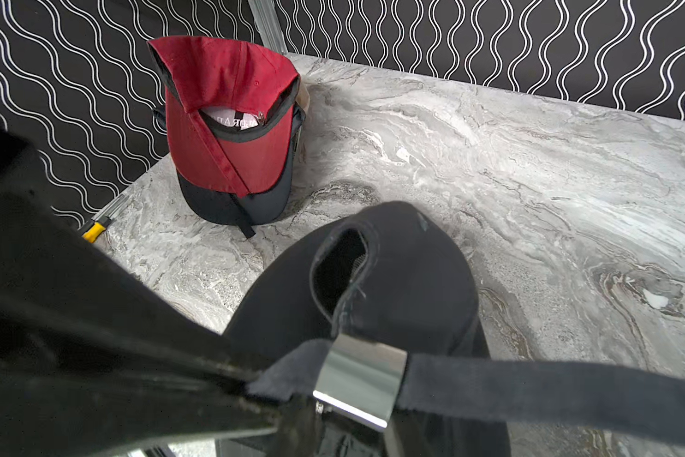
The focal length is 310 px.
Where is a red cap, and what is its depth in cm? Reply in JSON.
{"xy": [232, 74], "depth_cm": 47.8}
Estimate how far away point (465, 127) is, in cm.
54.7
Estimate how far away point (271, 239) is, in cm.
47.4
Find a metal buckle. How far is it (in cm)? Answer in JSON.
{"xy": [361, 372], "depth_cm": 7.4}
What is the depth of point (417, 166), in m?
0.513
